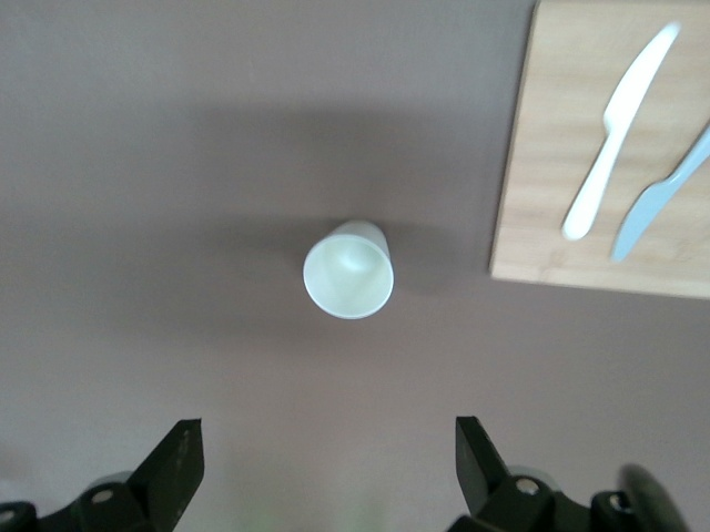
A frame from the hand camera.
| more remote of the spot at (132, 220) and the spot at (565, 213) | The spot at (132, 220) |
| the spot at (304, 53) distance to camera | 0.374 m |
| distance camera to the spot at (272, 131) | 0.403 m |
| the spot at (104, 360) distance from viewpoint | 0.532 m |
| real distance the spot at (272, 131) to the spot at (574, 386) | 0.413 m |
